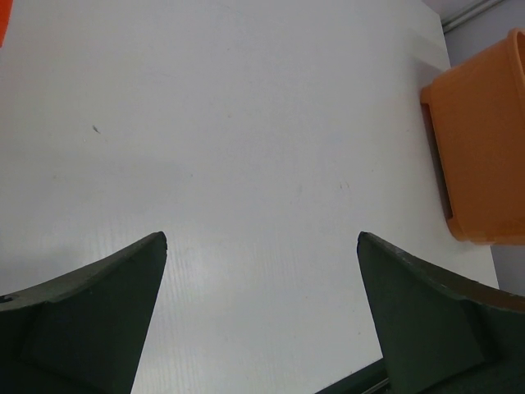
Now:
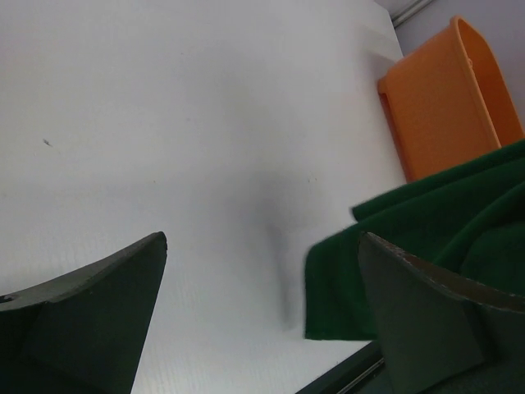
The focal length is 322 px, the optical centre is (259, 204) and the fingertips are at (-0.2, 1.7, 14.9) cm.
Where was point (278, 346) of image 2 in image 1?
[295, 350]
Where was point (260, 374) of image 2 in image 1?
[274, 375]
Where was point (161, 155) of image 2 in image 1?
[198, 149]
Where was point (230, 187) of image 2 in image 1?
[261, 185]
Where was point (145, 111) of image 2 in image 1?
[187, 105]
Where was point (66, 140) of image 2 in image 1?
[113, 128]
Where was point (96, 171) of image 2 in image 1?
[137, 160]
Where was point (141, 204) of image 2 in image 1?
[175, 196]
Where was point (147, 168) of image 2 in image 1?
[184, 161]
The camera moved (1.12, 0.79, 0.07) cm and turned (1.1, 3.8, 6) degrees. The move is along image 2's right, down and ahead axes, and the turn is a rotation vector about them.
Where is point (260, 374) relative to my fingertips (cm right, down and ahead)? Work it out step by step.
Same point in image 1: (274, 375)
Lens distortion: small
With the camera's turn undone = (274, 375) rotated by (-1.1, -3.8, -6) degrees = (271, 381)
Parallax in x = 271 - 260 = 11 px
Pixels from centre = 271 - 259 = 12 px
Depth = (focal length × move right - pixels from centre × move ahead) / parallax = (322 × 1.12 - 12 × 0.07) / 11 = (360.64 - 0.84) / 11 = 359.8 / 11 = 32.7 cm
Right of the camera = (x - centre x) × depth / focal length = (260 - 259) × 32.7 / 322 = 0.1 cm
Down from the camera = (y - centre y) × depth / focal length = (374 - 204) × 32.7 / 322 = 17.3 cm
From the fingertips = (right, down, depth) - fingertips = (0.1, 17.3, 32.7) - (-0.2, 1.7, 14.9) = (0.3, 15.6, 17.8) cm
Would closing now pinch that exact spot? no
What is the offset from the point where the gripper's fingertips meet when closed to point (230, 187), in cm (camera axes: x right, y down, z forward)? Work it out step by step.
Same point in image 1: (261, 185)
Lens distortion: small
With the camera's turn undone = (261, 185) rotated by (-1.1, -3.8, -6) degrees = (238, 192)
Parallax in x = 238 - 230 = 8 px, too small to triangulate
Depth by eye ≈ 35.3 cm
Right of the camera = (x - centre x) × depth / focal length = (230 - 259) × 35.3 / 322 = -3.2 cm
Down from the camera = (y - centre y) × depth / focal length = (187 - 204) × 35.3 / 322 = -1.9 cm
From the fingertips = (right, down, depth) - fingertips = (-3.2, -1.9, 35.3) - (-0.2, 1.7, 14.9) = (-3.0, -3.6, 20.4) cm
Would closing now pinch that exact spot? no
